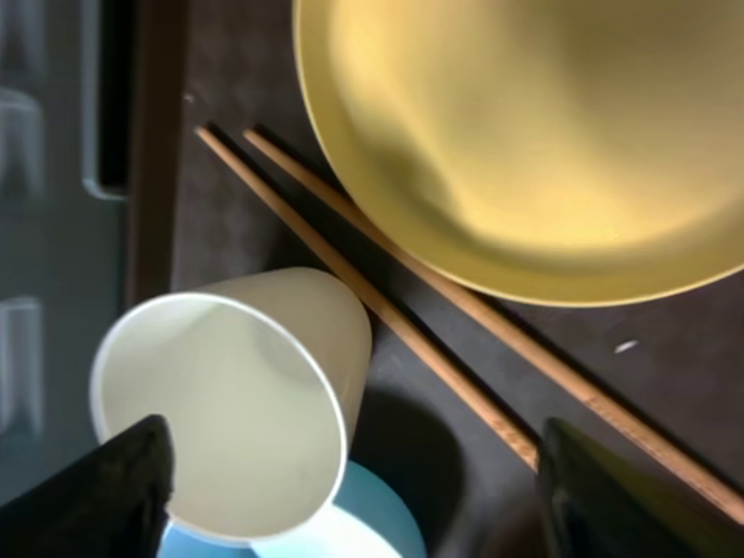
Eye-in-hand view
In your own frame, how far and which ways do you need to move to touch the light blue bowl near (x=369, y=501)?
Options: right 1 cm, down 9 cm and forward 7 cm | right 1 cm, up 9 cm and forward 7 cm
right 1 cm, down 9 cm and forward 7 cm
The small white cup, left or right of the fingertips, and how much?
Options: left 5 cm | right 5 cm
left 5 cm
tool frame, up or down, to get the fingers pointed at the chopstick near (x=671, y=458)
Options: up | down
down
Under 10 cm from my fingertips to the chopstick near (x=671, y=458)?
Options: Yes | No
No
